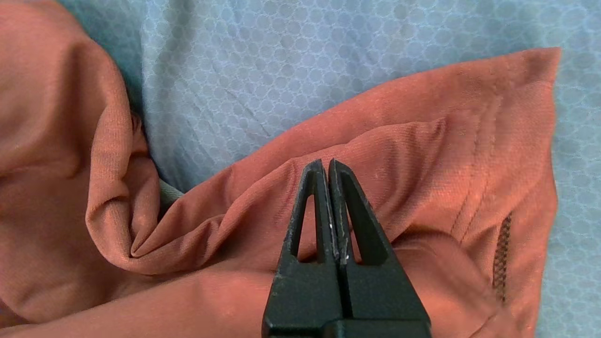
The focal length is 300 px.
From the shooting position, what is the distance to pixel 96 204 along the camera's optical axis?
0.159 metres

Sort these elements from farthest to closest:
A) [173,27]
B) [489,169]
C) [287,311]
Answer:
[173,27], [489,169], [287,311]

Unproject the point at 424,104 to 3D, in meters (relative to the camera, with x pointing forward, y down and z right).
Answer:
(0.134, -0.029, 0.054)

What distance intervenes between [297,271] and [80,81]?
0.166 m

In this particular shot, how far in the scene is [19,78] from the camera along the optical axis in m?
0.162

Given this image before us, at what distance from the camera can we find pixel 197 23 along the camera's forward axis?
0.169m

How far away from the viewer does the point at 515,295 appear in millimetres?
138

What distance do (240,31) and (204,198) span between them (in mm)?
95

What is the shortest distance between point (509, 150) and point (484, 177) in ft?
0.046

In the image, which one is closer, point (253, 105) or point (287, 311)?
point (287, 311)

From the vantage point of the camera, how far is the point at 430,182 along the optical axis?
131mm

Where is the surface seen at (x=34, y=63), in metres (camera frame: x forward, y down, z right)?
(0.159, -0.057, -0.142)

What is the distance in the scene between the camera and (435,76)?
0.132 metres

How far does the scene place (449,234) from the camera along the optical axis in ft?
0.449

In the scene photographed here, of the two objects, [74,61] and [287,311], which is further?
[74,61]

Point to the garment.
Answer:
(422, 122)

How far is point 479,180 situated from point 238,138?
12.8 cm

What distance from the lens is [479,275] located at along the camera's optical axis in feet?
0.446
